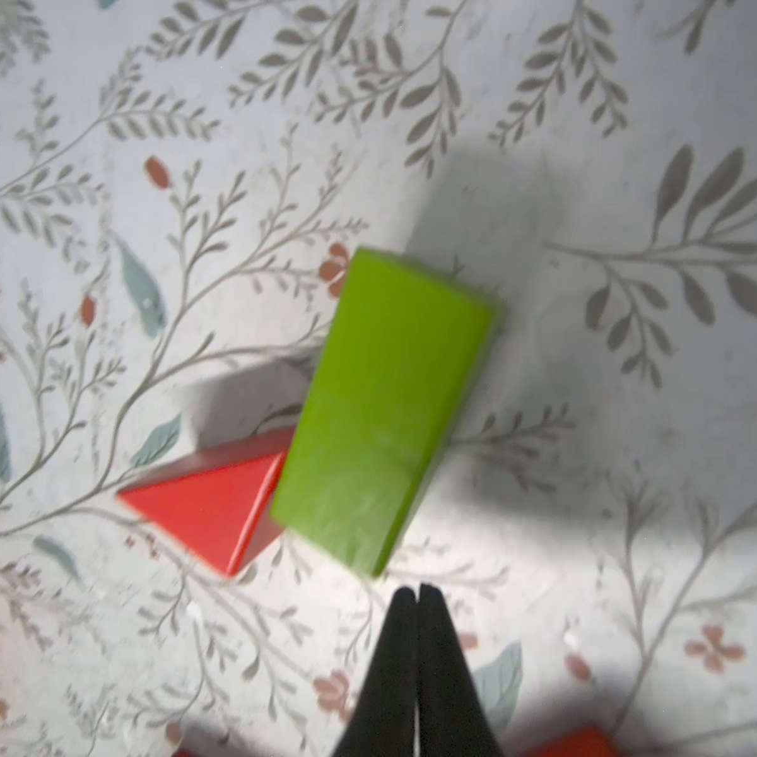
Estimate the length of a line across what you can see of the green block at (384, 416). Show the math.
Real size ≈ 3.0 cm
Opposite edges: (311, 386), (445, 441)
Size in the image = √((445 − 311)² + (441 − 386)²) = 145 px
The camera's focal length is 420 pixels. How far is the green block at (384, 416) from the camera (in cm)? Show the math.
Distance = focal length × real size / size in the image = 420 × 3.0 / 145 = 8.7 cm
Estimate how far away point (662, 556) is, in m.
0.104
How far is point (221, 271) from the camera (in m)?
0.124
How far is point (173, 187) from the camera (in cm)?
12.4
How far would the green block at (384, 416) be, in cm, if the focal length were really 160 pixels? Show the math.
Distance = focal length × real size / size in the image = 160 × 3.0 / 145 = 3.3 cm
